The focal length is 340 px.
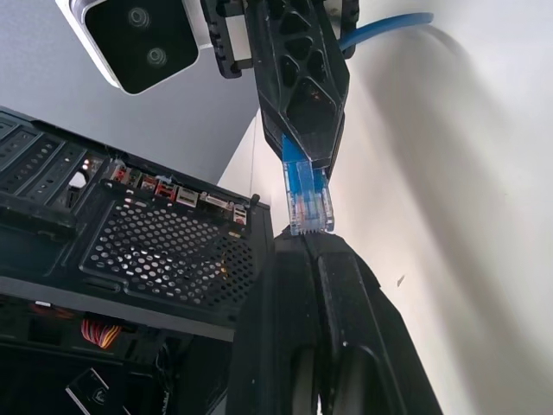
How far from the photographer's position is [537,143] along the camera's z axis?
0.137 m

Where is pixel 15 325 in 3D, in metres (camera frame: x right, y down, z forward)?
(-0.351, 0.155, 0.451)

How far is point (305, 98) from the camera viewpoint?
10.4cm

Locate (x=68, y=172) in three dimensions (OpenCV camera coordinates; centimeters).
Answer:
(-18.2, -3.2, 29.4)

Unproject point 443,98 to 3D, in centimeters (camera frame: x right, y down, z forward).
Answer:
(9.5, -6.4, 19.4)

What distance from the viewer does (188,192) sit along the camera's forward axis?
351 mm

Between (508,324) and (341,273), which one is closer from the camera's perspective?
(341,273)

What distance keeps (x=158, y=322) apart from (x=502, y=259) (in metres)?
0.206

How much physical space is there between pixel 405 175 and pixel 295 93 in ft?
0.399

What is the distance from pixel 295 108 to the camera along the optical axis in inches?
4.06

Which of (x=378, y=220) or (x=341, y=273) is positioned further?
(x=378, y=220)

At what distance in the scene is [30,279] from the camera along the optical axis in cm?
20.3

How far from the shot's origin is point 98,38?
12.9 centimetres

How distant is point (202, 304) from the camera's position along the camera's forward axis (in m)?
0.251

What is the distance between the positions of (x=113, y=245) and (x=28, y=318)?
30.8 cm

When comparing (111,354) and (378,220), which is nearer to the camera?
(378,220)

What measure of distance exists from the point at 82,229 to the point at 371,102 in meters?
0.238

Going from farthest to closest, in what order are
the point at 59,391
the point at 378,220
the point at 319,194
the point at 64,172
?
the point at 59,391 > the point at 64,172 > the point at 378,220 > the point at 319,194

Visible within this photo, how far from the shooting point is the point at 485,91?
16.9 centimetres

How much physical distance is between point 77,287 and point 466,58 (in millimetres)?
269

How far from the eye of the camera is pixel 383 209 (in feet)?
0.689

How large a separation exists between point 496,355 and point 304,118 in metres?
0.111

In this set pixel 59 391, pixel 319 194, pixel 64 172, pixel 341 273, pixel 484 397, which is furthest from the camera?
pixel 59 391
